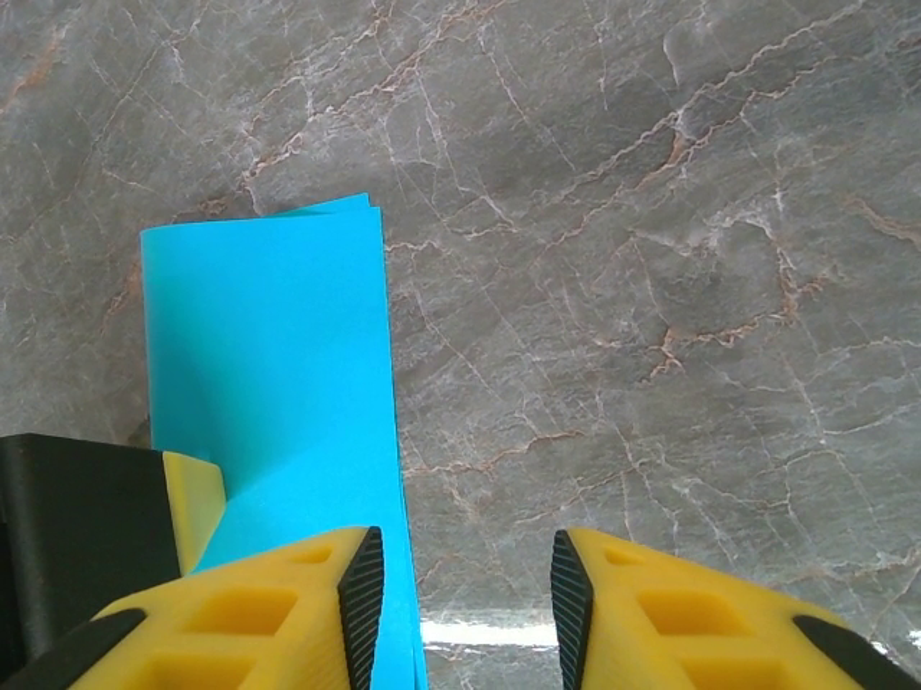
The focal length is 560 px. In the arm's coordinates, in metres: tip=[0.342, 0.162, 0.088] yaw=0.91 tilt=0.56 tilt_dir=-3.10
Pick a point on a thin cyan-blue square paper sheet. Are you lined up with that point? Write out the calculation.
Thin cyan-blue square paper sheet: pixel (266, 308)
Going straight down, the gripper lands at: (564, 454)
Error right in the image ≈ -0.099 m
Error up in the image ≈ 0.043 m
Image right, in the arm's axes = (cos(yaw), sin(yaw)) = (cos(0.91), sin(0.91)) = (0.614, 0.790)
Image up, in the arm's axes = (-sin(yaw), cos(yaw)) = (-0.790, 0.614)
Move = error right * image right + error up * image up = -0.099 * (0.614, 0.790) + 0.043 * (-0.790, 0.614) = (-0.095, -0.052) m
Target = tip + move = (0.342, 0.162) + (-0.095, -0.052) = (0.247, 0.110) m
Length of the move = sqrt((-0.095)^2 + (-0.052)^2) = 0.108 m
Lined up (within 0.02 m)? 0.108 >= 0.02, so no
